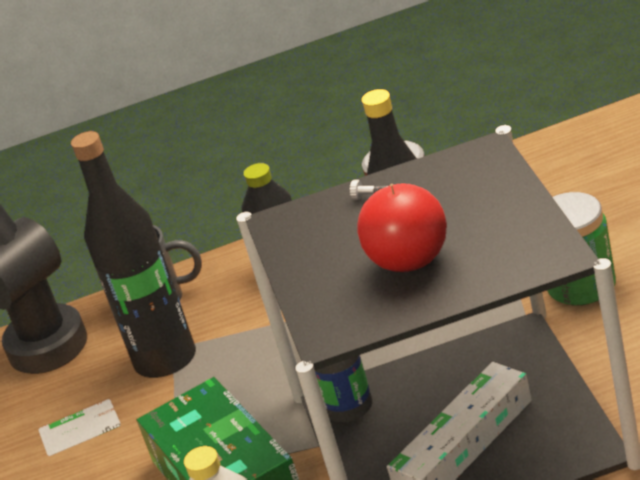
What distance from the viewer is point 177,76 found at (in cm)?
431.0

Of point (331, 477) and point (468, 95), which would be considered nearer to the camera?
point (331, 477)

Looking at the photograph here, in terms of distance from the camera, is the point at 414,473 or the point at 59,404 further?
the point at 59,404

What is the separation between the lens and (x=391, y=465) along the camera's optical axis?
159.5cm

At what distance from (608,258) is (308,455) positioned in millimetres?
391

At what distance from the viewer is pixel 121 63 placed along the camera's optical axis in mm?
4247

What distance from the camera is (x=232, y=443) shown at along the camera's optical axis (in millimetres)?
1652

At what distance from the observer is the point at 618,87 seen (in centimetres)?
382.2

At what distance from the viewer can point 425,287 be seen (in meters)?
1.482

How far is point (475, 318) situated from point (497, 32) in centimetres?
244.1

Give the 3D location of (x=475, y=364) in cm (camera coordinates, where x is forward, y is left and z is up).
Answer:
(174.9, -16.6, -13.3)

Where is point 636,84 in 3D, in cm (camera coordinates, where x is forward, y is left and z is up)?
(381.4, -73.5, 36.1)

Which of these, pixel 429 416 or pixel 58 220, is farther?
pixel 58 220

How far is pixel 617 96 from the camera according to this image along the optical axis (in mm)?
3791

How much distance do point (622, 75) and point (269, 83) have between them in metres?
0.920

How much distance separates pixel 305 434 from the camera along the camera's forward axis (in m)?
1.733

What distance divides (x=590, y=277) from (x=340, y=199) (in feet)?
1.042
